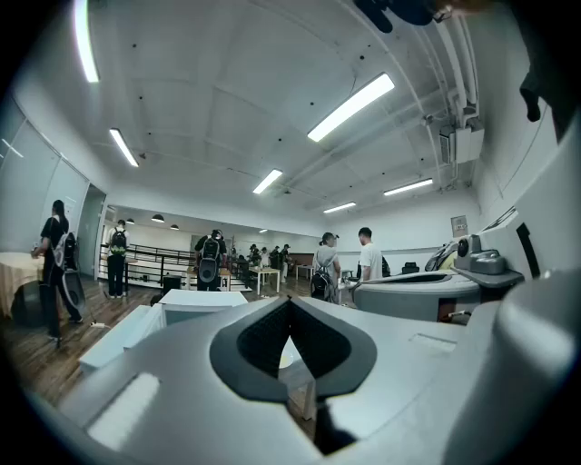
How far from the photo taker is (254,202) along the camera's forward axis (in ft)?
15.54

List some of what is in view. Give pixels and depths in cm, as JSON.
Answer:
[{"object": "microwave", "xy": [194, 300], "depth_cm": 56.6}]

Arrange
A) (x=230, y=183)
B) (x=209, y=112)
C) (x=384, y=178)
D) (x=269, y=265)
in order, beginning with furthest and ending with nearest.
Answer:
(x=269, y=265)
(x=230, y=183)
(x=384, y=178)
(x=209, y=112)

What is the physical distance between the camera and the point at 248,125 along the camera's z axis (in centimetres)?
231.3

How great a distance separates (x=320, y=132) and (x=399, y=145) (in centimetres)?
211.4

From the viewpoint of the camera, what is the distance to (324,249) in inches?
84.70

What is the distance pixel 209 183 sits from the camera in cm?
388.1

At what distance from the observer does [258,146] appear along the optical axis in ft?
9.42

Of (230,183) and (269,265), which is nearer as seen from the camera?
(230,183)

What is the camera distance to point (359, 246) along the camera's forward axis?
4960mm

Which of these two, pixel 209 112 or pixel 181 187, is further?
pixel 181 187

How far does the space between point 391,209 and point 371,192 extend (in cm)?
106.3

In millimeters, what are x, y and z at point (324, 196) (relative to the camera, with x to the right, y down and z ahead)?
(1257, -1164, 4701)

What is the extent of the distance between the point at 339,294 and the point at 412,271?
288.0cm

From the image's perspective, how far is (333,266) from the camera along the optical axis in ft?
6.76

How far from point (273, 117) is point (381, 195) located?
4.03m

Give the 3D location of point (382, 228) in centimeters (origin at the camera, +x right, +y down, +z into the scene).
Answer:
(335.7, -3.5, 436.9)

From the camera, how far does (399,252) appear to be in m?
3.72
